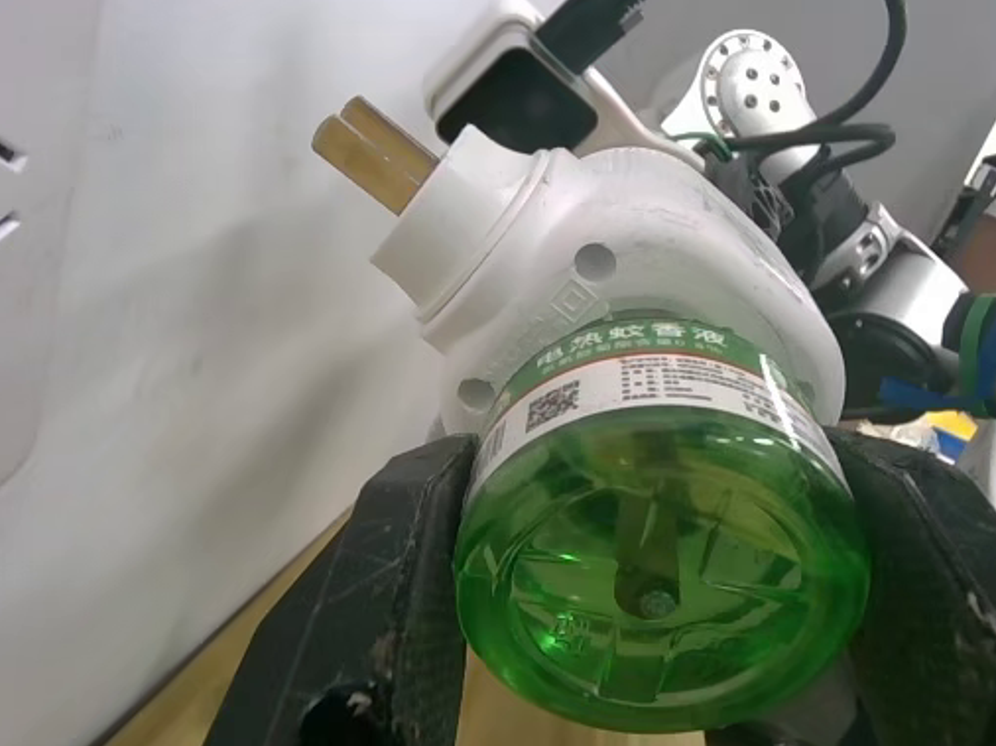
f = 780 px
| the white cap length estimate | 25 millimeters |
| the white cap range from camera | 109 millimeters |
| the white cap width estimate | 12 millimeters |
| the small green bottle grip opening | 40 millimeters |
| the small green bottle depth value | 82 millimeters |
